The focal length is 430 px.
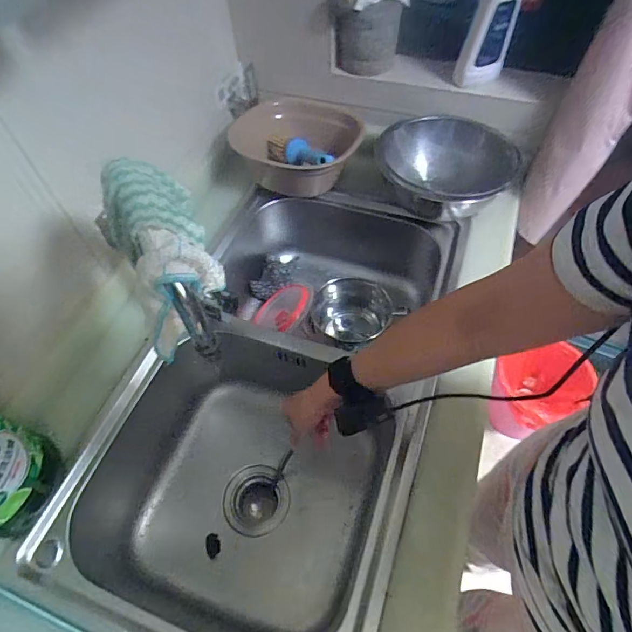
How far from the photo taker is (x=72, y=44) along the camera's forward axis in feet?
2.393

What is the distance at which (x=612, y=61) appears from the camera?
637 millimetres

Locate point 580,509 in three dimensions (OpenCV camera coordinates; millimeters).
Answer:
(211, 154, 342)

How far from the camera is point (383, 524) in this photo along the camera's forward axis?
518mm

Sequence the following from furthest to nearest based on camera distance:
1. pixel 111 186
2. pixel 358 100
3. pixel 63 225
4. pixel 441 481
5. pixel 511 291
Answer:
pixel 358 100, pixel 63 225, pixel 441 481, pixel 511 291, pixel 111 186

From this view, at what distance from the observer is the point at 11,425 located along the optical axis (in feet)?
1.619

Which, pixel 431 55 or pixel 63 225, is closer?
pixel 63 225

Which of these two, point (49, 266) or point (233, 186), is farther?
point (233, 186)

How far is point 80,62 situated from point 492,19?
2.282 feet

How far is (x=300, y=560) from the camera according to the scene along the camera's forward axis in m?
0.703

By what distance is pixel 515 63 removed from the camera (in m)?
0.749

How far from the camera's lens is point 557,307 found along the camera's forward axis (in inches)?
16.25

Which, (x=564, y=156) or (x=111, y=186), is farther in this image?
(x=564, y=156)

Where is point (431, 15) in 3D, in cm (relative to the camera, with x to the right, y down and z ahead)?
(21.0, -54.7, 78.5)

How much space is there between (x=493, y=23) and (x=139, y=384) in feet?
2.528

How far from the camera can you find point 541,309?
1.380ft

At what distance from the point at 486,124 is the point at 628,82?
0.205 m

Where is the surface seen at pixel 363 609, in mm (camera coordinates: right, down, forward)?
(52, 323, 474)

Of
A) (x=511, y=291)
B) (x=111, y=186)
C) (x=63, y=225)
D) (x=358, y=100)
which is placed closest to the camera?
(x=111, y=186)

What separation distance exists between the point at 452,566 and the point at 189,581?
0.419 m

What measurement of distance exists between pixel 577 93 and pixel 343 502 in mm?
755

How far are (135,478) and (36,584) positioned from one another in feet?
0.672

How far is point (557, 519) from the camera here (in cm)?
37.8
